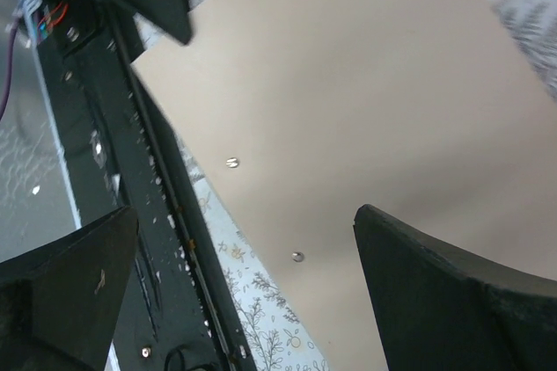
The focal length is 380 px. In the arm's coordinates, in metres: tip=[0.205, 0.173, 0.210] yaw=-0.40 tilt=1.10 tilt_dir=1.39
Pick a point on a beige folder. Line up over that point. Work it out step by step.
Beige folder: at (352, 81)
Going straight down, the gripper lands at: (320, 222)
Gap right in the picture ≈ 0.029 m
Gap up in the picture ≈ 0.090 m
Picture right, in the arm's axes = (cos(yaw), sin(yaw)) = (cos(-0.40), sin(-0.40)) = (0.921, -0.389)
Picture up, in the arm's axes = (-sin(yaw), cos(yaw)) = (0.389, 0.921)
Move = gap right × picture right + gap up × picture up = 0.029 × (0.921, -0.389) + 0.090 × (0.389, 0.921) = (0.062, 0.072) m
Target = tip + move = (0.205, 0.173) + (0.062, 0.072) = (0.267, 0.245) m
Distance to move = √(0.062² + 0.072²) = 0.095 m
Lined up before moving (within 0.02 m)? 0.095 ≥ 0.02, so no
